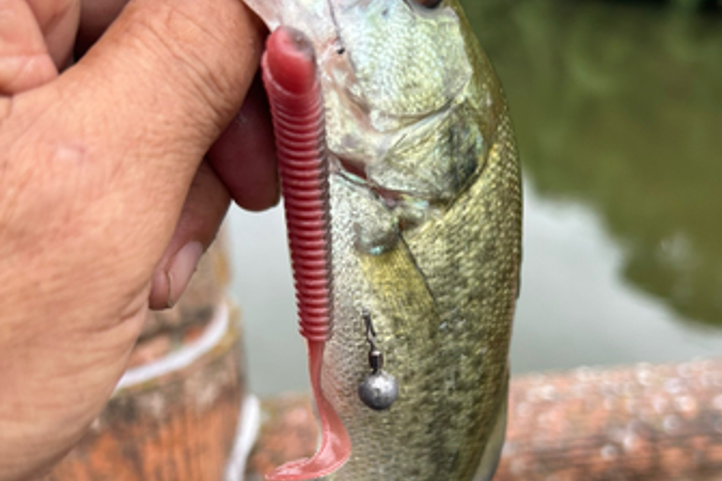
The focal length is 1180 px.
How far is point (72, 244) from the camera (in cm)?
24.3
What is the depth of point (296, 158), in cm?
25.2
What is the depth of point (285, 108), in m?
0.25
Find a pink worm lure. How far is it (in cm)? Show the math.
Location: (304, 225)
Endpoints: (292, 31), (322, 475)
Span in pixels = √((322 - 292)² + (475 - 31)²) = 445 px
Physical span ≈ 9.6 cm
Depth = focal length · physical span / span in pixels = 1180 · 9.6 / 445 = 25.5 cm
